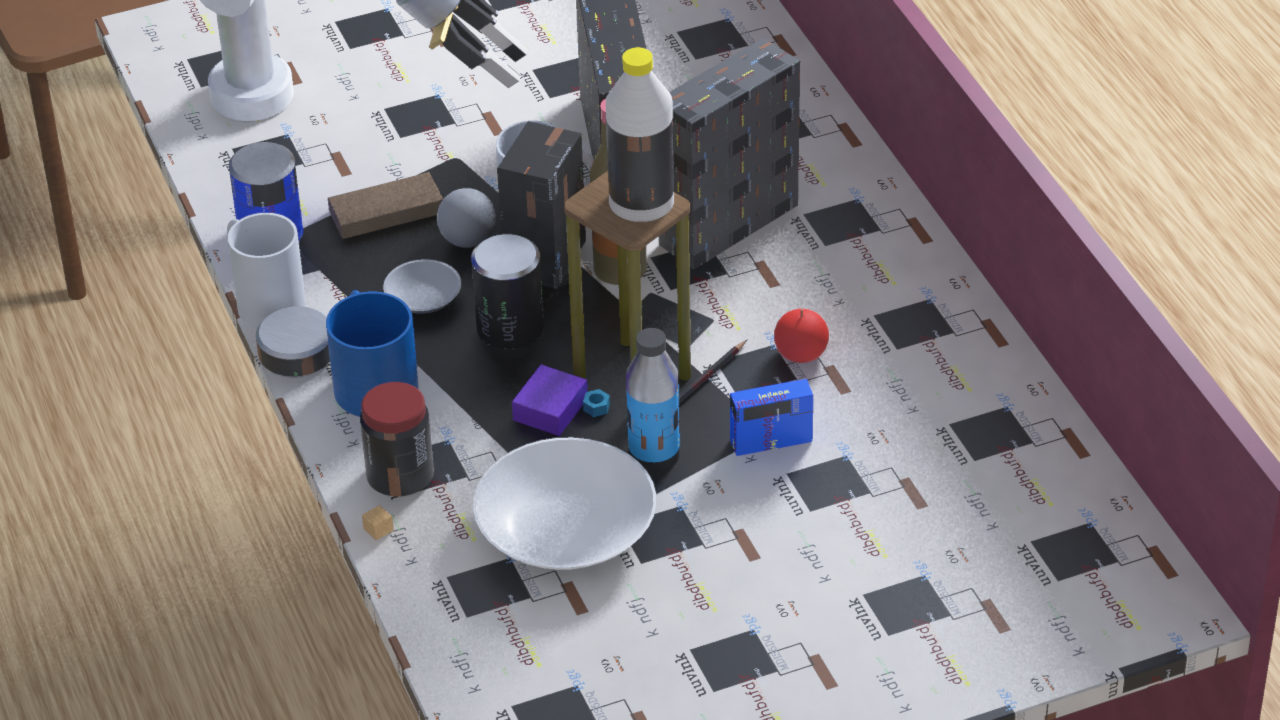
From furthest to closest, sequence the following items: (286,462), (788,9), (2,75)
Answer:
(2,75)
(286,462)
(788,9)

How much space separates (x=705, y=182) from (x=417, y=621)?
2.066ft

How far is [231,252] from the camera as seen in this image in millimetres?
3533

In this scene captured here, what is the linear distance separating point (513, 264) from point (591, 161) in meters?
0.249

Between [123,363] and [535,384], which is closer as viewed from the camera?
[535,384]

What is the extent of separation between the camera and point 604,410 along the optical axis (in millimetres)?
3468

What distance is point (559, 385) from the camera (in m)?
3.465

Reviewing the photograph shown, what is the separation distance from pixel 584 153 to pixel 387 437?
0.517 m

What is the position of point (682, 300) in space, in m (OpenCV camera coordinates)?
(0.045, -0.063, 3.430)

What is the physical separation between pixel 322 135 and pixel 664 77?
0.417m

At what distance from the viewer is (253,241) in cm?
358.7

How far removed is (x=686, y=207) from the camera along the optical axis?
3344 millimetres

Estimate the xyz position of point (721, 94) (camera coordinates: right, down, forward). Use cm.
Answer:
(8.9, -28.9, 353.7)

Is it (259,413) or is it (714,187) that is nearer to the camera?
(714,187)

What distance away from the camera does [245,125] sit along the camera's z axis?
3.852m

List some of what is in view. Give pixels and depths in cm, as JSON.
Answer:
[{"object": "cube", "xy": [377, 522], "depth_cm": 332.9}, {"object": "pencil", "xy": [710, 371], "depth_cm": 350.5}]

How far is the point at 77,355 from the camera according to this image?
190.41 inches

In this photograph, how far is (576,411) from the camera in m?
3.471
